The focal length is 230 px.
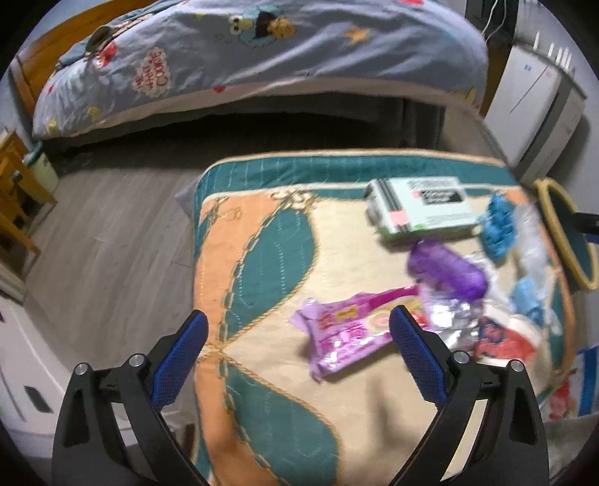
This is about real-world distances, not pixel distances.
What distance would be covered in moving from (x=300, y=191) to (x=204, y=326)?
0.182 metres

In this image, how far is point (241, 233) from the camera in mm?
220

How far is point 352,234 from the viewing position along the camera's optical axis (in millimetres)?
221

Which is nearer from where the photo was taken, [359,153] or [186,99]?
[359,153]

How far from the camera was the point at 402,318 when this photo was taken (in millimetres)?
97

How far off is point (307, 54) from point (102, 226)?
720mm

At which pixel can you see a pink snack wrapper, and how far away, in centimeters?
[349, 332], 15.8 centimeters

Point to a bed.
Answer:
(261, 48)

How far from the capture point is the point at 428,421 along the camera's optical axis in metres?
0.130

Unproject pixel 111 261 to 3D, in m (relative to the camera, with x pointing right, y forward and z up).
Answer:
(-0.496, 0.456, -0.038)

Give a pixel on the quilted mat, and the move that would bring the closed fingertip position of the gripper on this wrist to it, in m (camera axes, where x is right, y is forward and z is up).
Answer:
[261,239], offset (-0.036, 0.087, 0.043)

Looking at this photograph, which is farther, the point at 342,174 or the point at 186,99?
the point at 186,99

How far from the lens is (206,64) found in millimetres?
377

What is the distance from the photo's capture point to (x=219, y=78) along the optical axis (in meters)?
0.401

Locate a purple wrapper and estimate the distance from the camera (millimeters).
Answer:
(445, 271), 177 millimeters

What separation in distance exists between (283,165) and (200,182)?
0.113m

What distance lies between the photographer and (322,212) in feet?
0.766

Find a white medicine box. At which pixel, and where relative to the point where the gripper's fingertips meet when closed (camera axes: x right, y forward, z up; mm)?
(422, 209), offset (127, 83, 74)

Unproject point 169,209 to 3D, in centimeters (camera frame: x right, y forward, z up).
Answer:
(-34.1, 53.1, 9.9)

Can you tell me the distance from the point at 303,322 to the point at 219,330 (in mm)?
76

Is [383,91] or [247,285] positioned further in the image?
[383,91]

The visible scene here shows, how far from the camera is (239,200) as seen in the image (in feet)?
0.787
